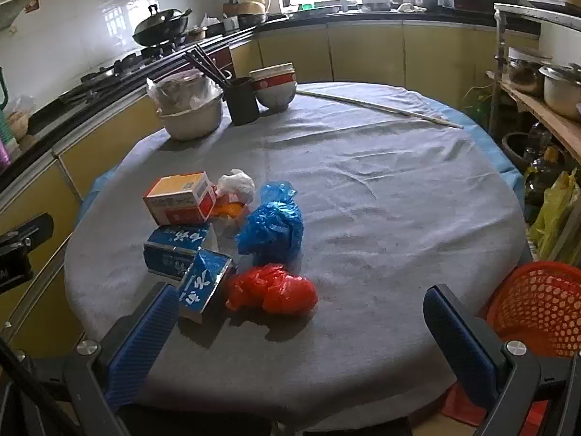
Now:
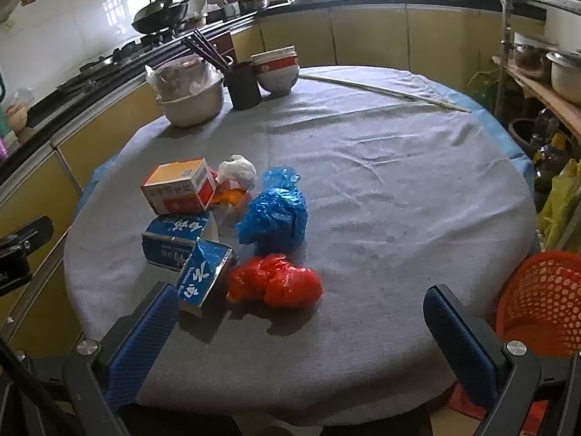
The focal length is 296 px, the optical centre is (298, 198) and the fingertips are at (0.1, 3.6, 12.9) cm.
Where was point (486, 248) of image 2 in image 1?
[476, 258]
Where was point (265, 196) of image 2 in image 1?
[263, 209]
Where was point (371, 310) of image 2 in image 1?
[364, 317]
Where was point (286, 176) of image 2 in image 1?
[283, 191]
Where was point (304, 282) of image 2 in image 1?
[300, 290]
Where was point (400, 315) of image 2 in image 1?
[392, 322]
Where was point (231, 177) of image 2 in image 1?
[230, 190]
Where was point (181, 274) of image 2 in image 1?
[182, 282]
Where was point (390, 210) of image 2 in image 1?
[383, 223]
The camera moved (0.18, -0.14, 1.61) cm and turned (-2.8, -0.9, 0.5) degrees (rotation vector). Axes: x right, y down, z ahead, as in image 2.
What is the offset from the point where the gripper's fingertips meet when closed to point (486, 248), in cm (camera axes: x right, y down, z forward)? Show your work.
Same point in image 1: (476, 258)
Lens distortion: too large to triangulate
Depth ≈ 27.0 cm
Right of the camera ≈ 20.3 cm
Down from the camera ≈ 5.4 cm
Offset = (right, down, depth) - fingertips = (20.3, 5.4, 27.0) - (0.1, 3.6, 12.9) = (20.2, 1.8, 14.1) cm
Is that point where the fingertips would close? no
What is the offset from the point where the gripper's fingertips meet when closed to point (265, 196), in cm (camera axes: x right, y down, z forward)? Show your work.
Same point in image 1: (263, 209)
Lens distortion: small
With the camera's turn undone = (263, 209) rotated by (2.8, 0.9, -0.5) degrees = (268, 195)
Shift in x = 268 - 265 = 3 px, too small to triangulate
Depth ≈ 30.9 cm
Right of the camera = (x - centre x) * depth / focal length = (265 - 298) * 30.9 / 296 = -3.4 cm
Down from the camera = (y - centre y) * depth / focal length = (196 - 198) * 30.9 / 296 = -0.2 cm
Offset = (right, down, depth) - fingertips = (-3.4, -0.2, 30.9) - (0.1, 3.6, 12.9) = (-3.5, -3.8, 18.0) cm
Is that point where the fingertips would close? no
